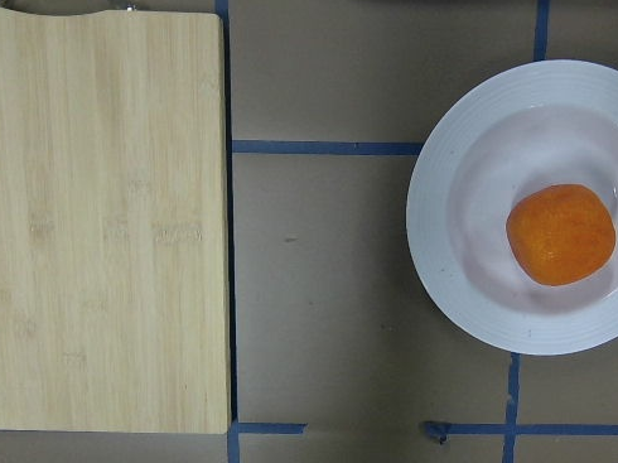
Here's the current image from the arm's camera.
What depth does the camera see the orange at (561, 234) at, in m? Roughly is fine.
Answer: 0.41 m
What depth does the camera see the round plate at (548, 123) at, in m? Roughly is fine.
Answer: 0.44 m
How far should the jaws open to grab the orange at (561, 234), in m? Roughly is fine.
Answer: 0.07 m
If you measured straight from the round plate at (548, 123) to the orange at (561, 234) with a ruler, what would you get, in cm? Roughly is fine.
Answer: 9 cm
